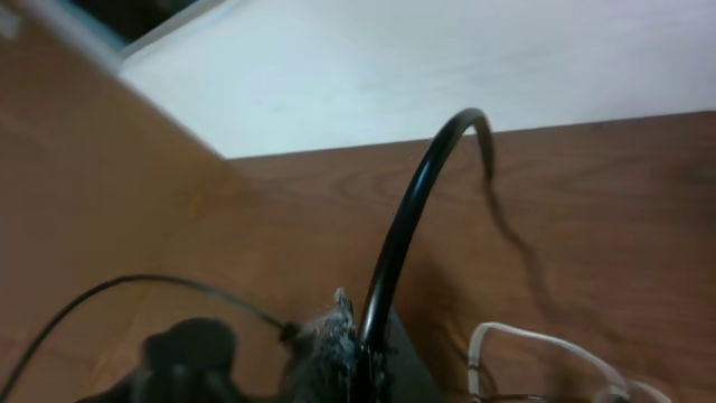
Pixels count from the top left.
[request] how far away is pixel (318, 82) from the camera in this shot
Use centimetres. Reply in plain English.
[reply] Pixel (318, 82) lies at roughly 66 cm from the camera.
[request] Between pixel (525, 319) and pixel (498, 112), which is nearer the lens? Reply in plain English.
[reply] Between pixel (498, 112) and pixel (525, 319), the lens is nearest to pixel (525, 319).
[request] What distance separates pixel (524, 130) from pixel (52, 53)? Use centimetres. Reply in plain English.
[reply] A straight line from pixel (524, 130) to pixel (52, 53) would be 95 cm long.
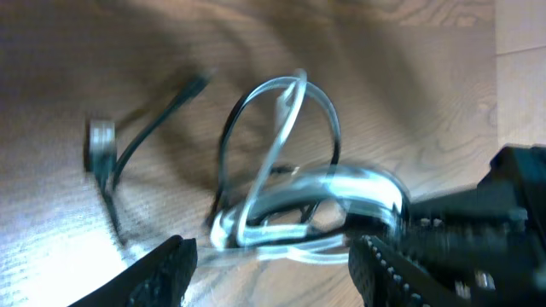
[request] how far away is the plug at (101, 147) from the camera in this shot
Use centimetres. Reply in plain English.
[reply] The plug at (101, 147) lies at roughly 16 cm from the camera.
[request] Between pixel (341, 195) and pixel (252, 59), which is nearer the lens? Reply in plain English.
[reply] Between pixel (252, 59) and pixel (341, 195), the lens is nearest to pixel (341, 195).
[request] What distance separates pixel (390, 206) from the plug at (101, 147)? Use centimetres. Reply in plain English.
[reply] A straight line from pixel (390, 206) to the plug at (101, 147) would be 16 cm long.
